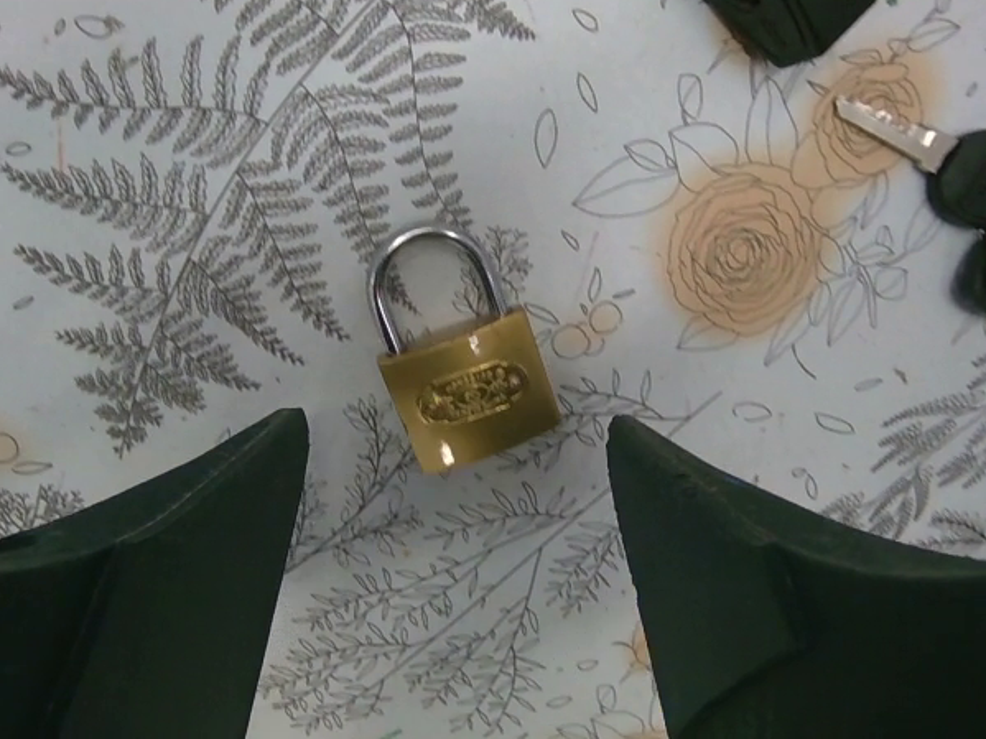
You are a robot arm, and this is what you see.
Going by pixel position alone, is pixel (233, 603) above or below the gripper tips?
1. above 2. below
2. below

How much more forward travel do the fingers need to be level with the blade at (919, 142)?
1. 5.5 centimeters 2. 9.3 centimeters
1. 5.5 centimeters

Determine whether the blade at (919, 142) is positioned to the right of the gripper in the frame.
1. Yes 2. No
1. Yes

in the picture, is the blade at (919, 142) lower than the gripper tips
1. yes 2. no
2. no

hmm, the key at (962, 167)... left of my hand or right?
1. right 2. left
1. right

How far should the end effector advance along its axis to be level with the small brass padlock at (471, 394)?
0.8 centimeters

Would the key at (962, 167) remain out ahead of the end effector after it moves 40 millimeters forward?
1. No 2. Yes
2. Yes

